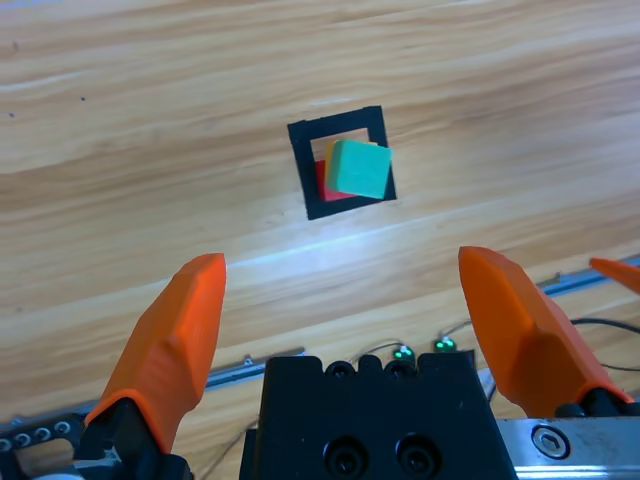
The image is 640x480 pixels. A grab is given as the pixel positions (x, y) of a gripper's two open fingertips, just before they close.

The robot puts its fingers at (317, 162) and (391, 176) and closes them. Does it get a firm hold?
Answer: Yes

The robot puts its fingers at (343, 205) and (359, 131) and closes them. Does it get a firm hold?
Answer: Yes

